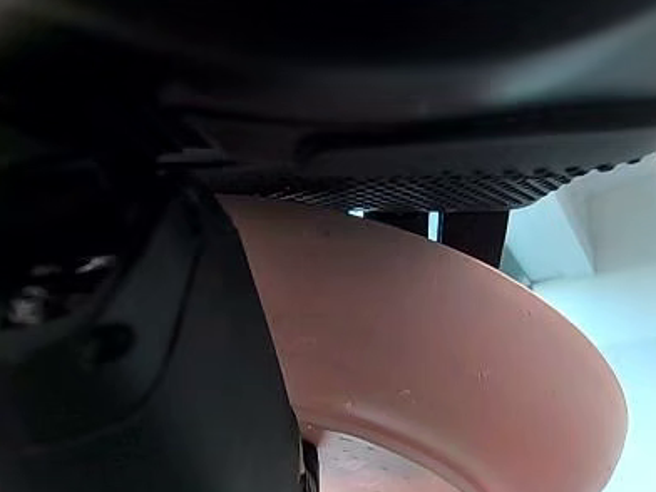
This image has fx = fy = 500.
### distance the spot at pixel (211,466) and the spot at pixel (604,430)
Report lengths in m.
0.086 m

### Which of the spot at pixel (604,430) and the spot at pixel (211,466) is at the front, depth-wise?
the spot at pixel (211,466)

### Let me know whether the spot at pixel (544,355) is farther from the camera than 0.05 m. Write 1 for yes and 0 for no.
1

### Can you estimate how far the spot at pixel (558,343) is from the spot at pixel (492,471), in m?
0.029 m

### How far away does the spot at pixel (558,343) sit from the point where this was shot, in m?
0.097 m

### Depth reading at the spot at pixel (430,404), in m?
0.090 m

